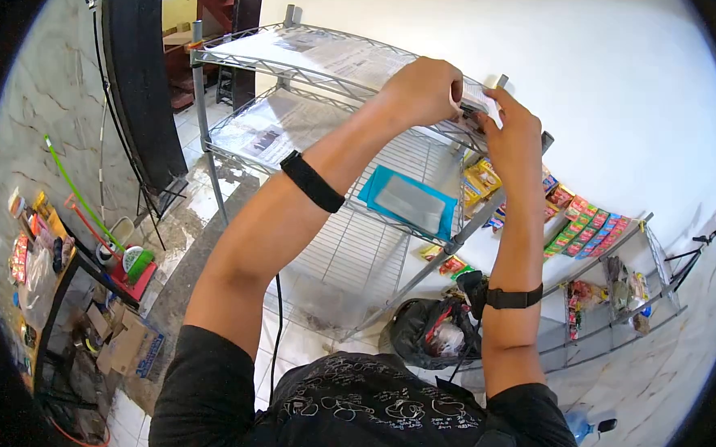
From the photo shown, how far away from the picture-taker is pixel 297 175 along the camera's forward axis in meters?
0.22

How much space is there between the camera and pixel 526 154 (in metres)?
0.22

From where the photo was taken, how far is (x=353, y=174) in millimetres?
235

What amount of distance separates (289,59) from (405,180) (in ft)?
1.06

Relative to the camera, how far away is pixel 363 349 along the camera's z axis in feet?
4.45

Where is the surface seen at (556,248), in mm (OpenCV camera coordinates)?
(768, 110, 733)

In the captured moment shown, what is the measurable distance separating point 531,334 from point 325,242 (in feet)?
2.21

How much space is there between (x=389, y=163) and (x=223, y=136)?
38.3 centimetres

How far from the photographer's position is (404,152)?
59.5cm

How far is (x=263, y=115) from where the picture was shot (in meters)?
0.55

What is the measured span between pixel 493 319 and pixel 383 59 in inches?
19.18

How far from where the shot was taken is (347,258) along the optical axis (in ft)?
2.68

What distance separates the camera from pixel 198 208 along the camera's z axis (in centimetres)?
164.4

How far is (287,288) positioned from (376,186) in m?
0.84

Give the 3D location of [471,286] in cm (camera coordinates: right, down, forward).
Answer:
(17.0, 9.7, 33.9)

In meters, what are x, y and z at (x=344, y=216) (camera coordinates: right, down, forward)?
(-0.049, -0.025, 0.901)

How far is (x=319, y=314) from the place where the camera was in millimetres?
1253
